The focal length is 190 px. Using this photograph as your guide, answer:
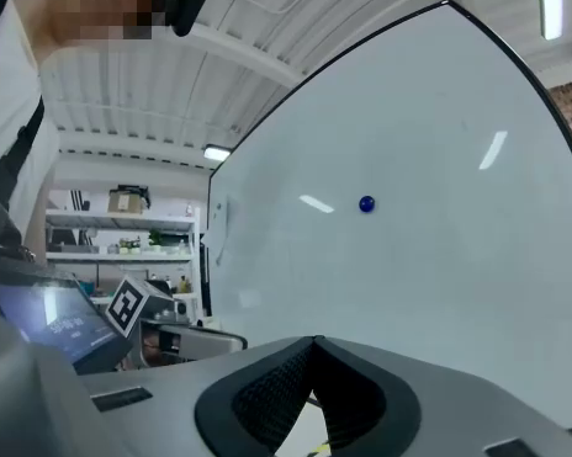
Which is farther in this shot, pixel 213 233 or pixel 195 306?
pixel 195 306

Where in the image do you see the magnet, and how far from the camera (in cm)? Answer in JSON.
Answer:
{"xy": [366, 205], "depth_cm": 32.9}

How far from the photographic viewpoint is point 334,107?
1.414 ft

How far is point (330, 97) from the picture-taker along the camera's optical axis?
0.445 m

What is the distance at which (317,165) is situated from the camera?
45.3 cm

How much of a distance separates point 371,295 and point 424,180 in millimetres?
229

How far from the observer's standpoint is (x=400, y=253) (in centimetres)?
27.9

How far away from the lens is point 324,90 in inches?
18.38

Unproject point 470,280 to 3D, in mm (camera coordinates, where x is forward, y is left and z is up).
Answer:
(188, -269, -74)

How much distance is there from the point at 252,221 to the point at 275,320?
33.9cm

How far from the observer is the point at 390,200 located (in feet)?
0.999

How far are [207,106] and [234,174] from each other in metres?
1.754

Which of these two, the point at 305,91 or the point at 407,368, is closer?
the point at 407,368

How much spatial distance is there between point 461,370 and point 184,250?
263.6cm

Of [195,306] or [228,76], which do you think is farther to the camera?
[195,306]

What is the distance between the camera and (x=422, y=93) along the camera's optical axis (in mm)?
263

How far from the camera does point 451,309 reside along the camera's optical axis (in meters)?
0.200

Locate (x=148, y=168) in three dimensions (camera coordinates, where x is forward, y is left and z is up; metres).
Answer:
(2.677, 2.227, 0.979)
